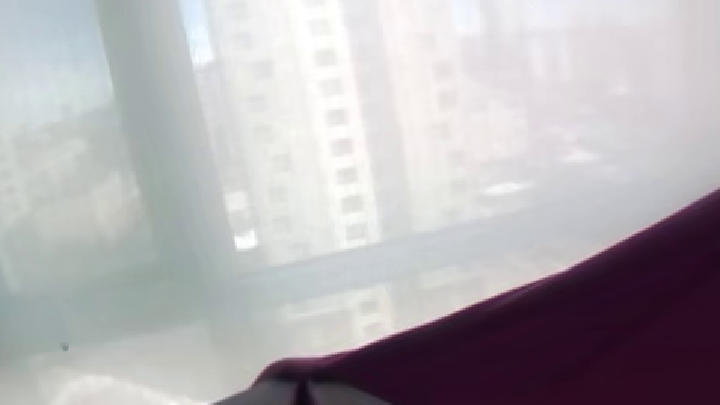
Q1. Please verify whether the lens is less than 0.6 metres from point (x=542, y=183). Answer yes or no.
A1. No

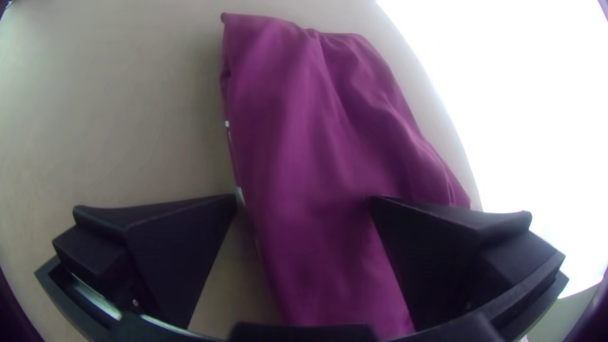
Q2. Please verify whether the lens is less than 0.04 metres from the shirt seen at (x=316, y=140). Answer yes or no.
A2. No

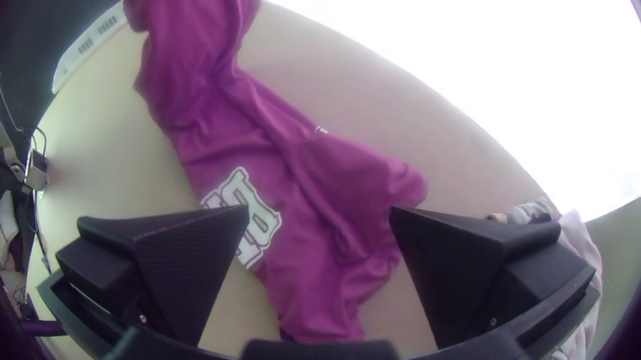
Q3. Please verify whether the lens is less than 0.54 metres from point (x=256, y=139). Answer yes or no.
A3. Yes

